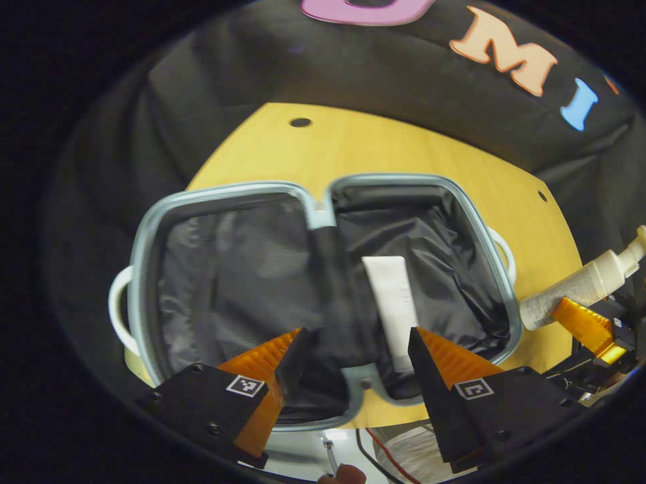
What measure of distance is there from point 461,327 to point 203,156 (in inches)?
35.88

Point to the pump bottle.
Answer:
(589, 281)

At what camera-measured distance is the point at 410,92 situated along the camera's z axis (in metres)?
0.397

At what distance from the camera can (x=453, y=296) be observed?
248 mm

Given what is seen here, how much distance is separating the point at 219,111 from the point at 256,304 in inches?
26.13

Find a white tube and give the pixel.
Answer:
[392, 305]

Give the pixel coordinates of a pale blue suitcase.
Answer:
(155, 221)

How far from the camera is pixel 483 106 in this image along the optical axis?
354mm

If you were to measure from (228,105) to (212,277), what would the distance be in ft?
1.982

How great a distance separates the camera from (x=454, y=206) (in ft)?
0.964

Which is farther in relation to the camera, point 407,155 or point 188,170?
point 188,170

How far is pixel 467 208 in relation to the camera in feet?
0.899

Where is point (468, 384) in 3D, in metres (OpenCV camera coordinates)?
(0.052, 0.063, 0.050)

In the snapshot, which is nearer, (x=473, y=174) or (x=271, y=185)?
(x=271, y=185)

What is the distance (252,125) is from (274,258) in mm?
417

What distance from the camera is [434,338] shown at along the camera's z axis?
0.354 feet

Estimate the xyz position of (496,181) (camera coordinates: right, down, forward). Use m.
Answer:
(0.485, -0.204, 0.443)

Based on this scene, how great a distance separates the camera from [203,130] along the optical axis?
0.551 m

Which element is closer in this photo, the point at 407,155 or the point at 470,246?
the point at 470,246

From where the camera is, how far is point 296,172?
36.5cm
